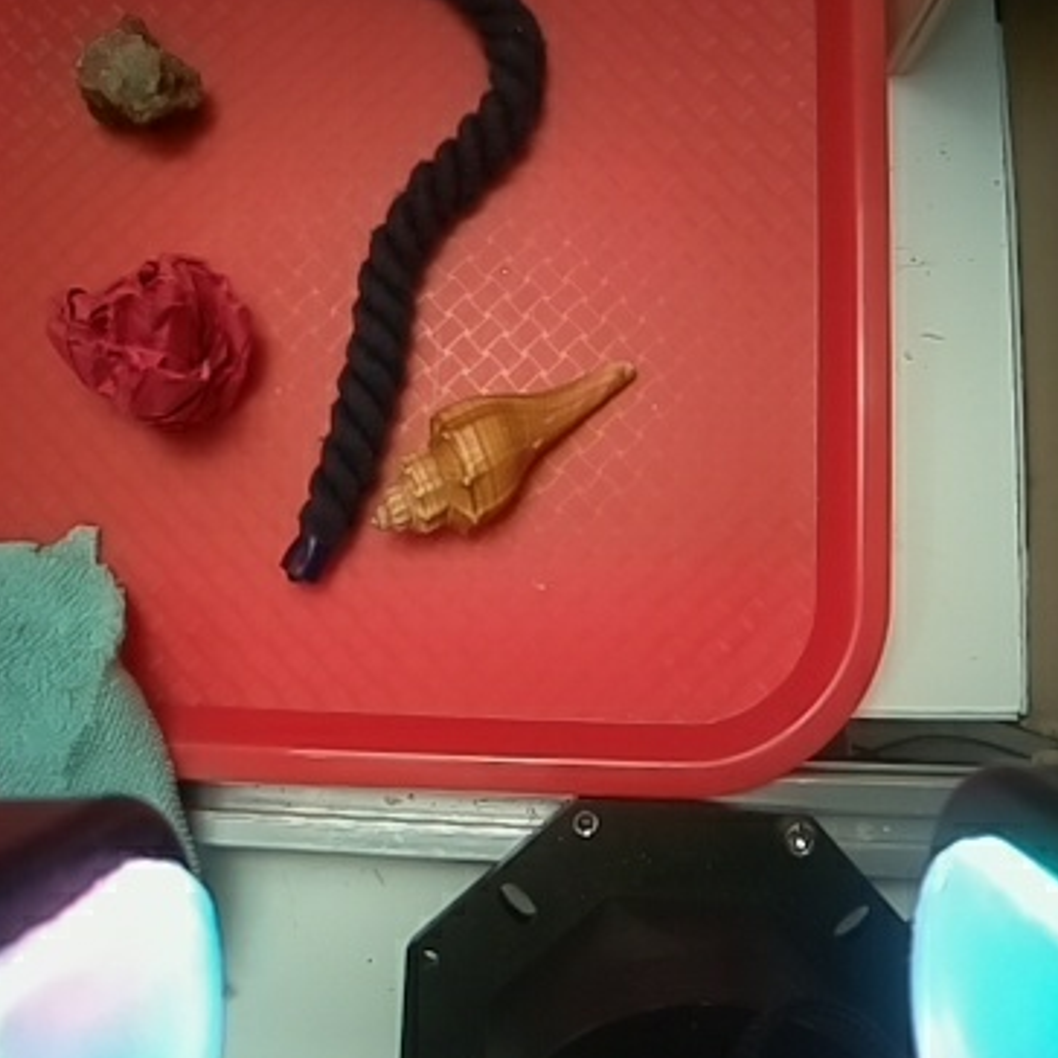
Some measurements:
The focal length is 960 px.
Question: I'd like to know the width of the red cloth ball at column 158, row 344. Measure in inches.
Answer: Best guess: 1.9 inches.

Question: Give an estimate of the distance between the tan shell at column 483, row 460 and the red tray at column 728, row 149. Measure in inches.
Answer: roughly 5.1 inches

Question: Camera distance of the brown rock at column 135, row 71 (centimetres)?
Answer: 27.4 centimetres or so.

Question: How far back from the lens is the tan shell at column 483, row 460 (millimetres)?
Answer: That's 263 millimetres.

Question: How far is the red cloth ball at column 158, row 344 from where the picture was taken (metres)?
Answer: 0.261 metres, roughly.

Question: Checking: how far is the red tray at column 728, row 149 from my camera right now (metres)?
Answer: The red tray at column 728, row 149 sits about 0.298 metres away.

